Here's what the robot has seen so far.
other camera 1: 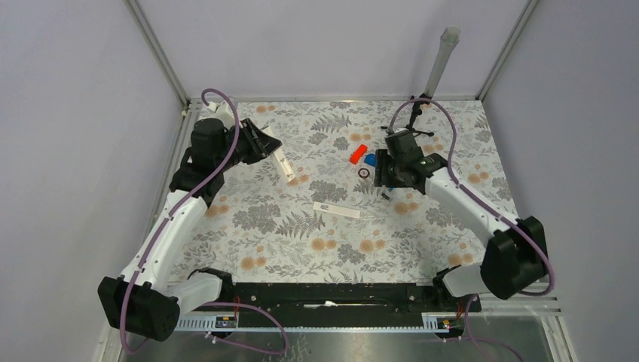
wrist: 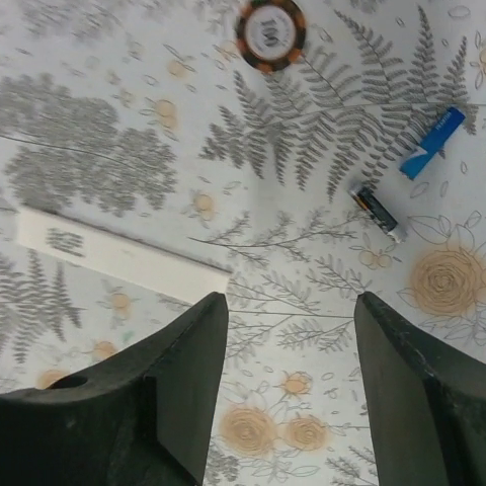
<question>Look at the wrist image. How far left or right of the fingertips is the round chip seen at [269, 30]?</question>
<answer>left 0.012 metres</answer>
